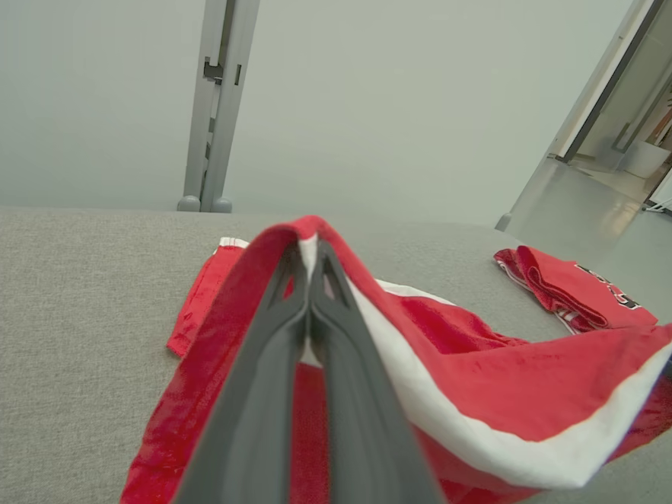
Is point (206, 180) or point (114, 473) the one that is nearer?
point (114, 473)

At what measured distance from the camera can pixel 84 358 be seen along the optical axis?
0.23 metres

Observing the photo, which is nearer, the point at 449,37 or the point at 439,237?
the point at 439,237

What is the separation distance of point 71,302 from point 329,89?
0.61 m

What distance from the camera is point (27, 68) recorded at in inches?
18.22

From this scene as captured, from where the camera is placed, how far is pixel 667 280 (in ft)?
6.66

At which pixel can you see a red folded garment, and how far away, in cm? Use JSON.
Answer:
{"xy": [570, 288], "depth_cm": 50.3}

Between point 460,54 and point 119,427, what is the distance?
0.89 metres

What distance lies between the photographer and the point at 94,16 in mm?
468

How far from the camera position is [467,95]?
0.88m

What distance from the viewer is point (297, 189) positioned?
0.82 m

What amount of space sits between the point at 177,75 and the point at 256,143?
19.1 centimetres

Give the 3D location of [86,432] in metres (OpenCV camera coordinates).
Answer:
(-0.140, 0.102, 0.196)

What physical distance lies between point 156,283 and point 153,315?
3.7 centimetres

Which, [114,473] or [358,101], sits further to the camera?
[358,101]

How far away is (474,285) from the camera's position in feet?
1.57

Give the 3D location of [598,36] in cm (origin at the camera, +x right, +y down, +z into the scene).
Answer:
(66.3, -54.5, 94.9)

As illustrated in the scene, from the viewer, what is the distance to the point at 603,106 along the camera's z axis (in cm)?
366.1
